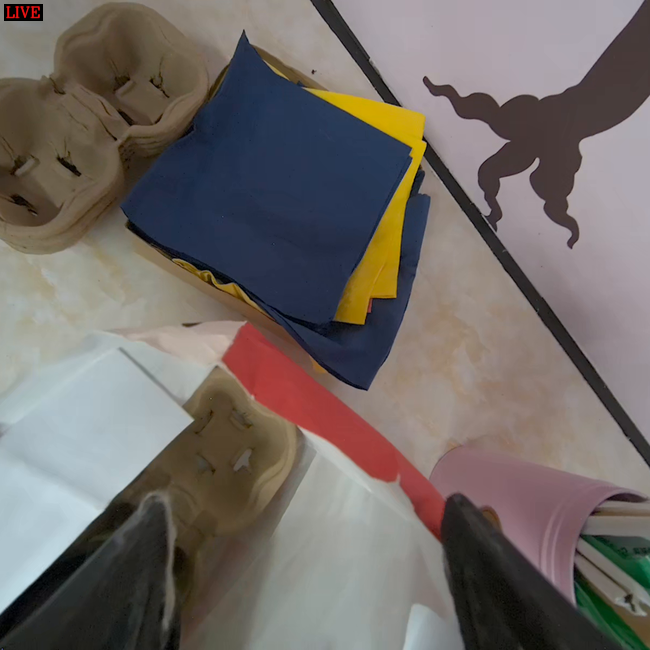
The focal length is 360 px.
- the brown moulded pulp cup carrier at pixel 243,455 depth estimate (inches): 12.8
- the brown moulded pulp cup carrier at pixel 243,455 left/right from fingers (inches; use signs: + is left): +2.0
